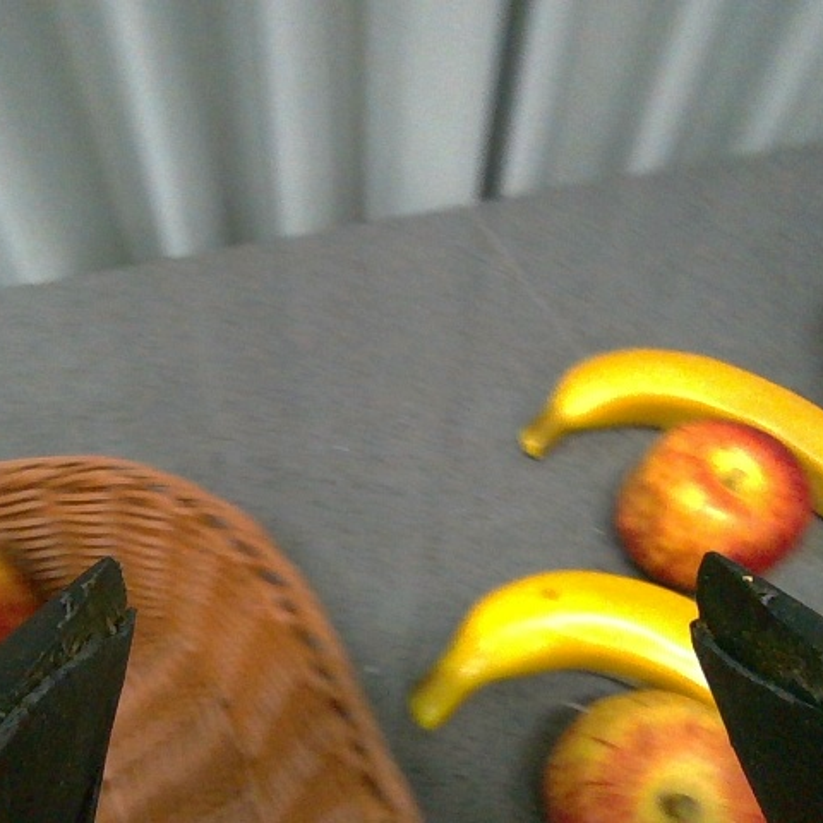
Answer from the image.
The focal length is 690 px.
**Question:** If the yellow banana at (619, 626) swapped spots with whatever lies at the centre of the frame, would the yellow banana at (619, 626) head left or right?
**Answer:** left

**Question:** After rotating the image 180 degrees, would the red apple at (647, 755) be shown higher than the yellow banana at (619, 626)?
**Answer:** yes

